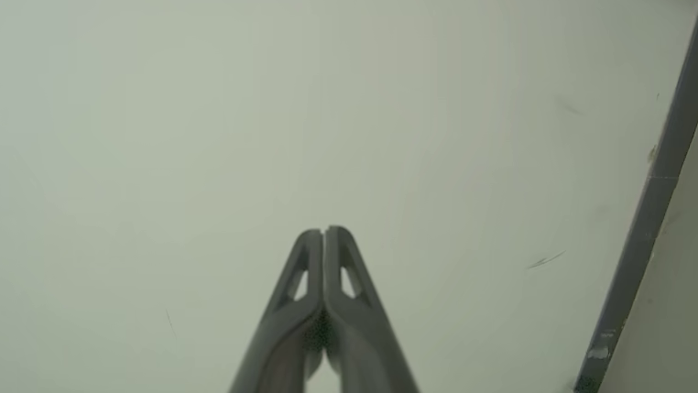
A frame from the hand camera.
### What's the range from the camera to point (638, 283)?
roughly 85.8 cm

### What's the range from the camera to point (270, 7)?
roughly 64.6 cm

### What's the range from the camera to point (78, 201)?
roughly 73.6 cm

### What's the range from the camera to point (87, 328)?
roughly 84.0 cm

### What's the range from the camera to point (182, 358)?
roughly 88.3 cm

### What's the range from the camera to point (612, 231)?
roughly 82.3 cm

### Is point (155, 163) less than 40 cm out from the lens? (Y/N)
N

